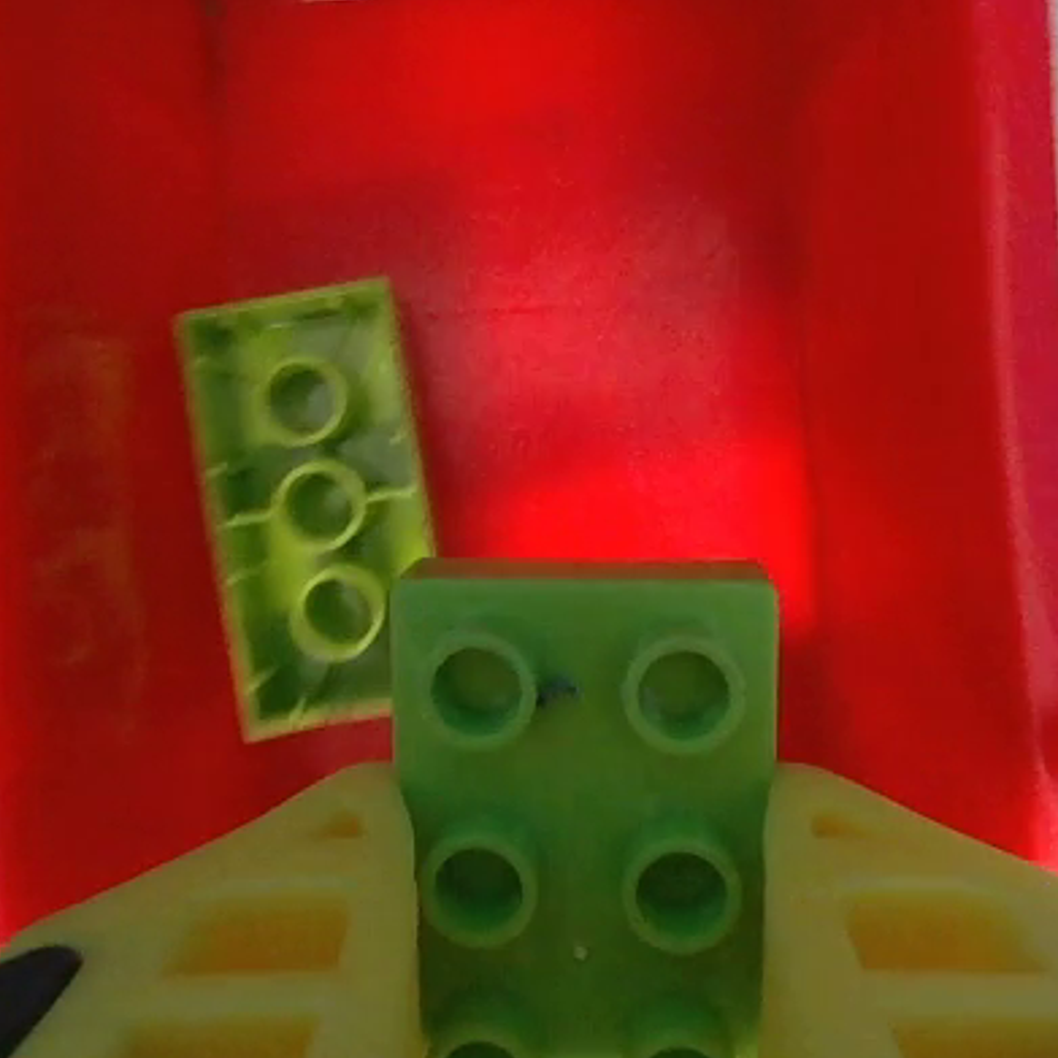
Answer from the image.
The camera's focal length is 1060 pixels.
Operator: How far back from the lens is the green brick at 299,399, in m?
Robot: 0.161 m
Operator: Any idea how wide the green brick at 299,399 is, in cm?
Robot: 3.2 cm
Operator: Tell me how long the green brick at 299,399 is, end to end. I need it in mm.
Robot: 64 mm
